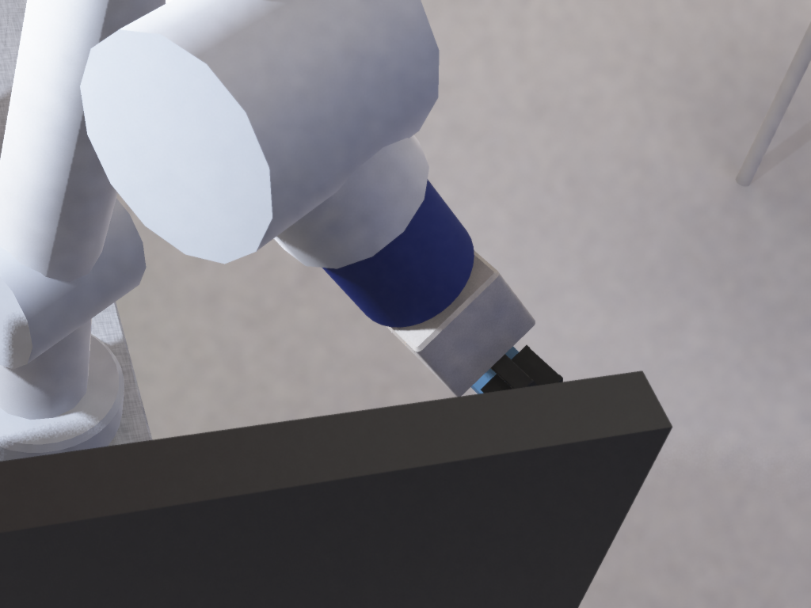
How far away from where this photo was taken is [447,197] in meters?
2.513

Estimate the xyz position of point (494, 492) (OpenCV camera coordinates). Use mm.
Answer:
(24, 50, 399)

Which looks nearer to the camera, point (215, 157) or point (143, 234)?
point (215, 157)

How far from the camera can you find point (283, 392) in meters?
2.159

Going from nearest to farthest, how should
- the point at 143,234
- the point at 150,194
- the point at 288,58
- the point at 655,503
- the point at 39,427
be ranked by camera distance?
the point at 288,58 < the point at 150,194 < the point at 39,427 < the point at 655,503 < the point at 143,234

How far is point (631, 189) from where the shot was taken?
2.620 meters

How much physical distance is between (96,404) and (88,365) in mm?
29

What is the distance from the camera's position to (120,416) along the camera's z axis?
3.480 feet

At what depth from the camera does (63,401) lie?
101.7 centimetres

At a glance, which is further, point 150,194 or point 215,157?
point 150,194

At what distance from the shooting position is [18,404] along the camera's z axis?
1008 millimetres

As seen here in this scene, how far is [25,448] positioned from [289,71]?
56.6 cm

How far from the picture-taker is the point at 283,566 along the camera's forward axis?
393 millimetres

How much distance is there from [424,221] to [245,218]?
0.105 meters

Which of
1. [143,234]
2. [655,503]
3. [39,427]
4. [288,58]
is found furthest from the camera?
[143,234]

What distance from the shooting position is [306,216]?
0.567 meters

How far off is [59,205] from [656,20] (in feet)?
7.573

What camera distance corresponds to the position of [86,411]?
103.1 cm

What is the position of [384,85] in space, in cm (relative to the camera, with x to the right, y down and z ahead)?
(-0.8, -8.0, 54.2)

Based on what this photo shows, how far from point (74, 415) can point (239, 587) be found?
659 millimetres

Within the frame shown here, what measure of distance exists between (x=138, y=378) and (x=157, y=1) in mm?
1416

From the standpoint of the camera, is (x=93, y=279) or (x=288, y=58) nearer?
(x=288, y=58)

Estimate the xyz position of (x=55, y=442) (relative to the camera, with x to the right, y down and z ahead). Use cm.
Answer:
(-23.7, 9.4, 100.8)
